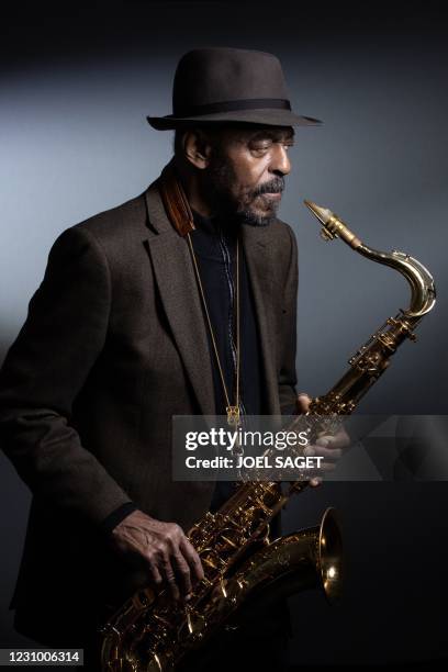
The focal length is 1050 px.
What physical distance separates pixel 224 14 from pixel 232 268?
1477 millimetres

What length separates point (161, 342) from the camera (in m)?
2.41

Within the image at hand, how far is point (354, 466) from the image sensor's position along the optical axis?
12.9 feet

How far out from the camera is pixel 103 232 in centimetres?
238

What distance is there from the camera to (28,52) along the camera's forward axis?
3693 mm

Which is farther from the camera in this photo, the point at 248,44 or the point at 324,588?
the point at 248,44

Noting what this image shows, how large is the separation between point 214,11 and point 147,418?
6.34 feet

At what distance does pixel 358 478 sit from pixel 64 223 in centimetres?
145

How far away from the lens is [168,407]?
2.41 metres

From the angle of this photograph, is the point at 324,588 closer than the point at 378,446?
Yes

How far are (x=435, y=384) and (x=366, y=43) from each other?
4.20ft

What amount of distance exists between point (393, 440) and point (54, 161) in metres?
1.56

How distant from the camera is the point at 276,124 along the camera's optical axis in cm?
238

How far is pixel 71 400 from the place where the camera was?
237 centimetres

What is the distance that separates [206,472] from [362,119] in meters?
1.82

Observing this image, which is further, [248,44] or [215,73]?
[248,44]

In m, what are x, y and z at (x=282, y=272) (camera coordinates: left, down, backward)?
(-0.16, -0.17, -2.81)

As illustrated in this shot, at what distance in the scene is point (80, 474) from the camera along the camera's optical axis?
228 centimetres

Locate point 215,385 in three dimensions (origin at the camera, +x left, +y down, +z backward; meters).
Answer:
(0.02, 0.12, -2.55)

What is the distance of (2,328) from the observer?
384cm

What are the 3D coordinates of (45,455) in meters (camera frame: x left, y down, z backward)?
(0.39, 0.26, -2.29)
